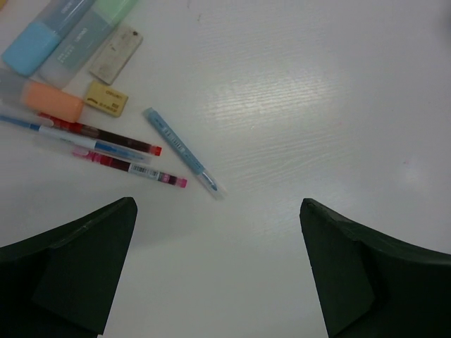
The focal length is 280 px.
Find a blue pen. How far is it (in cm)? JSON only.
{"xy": [204, 176], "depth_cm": 28.8}
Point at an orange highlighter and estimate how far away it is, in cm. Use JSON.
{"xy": [24, 91], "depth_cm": 23.1}
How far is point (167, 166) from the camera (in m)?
0.280
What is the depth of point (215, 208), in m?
0.299
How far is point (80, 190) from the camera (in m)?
0.266
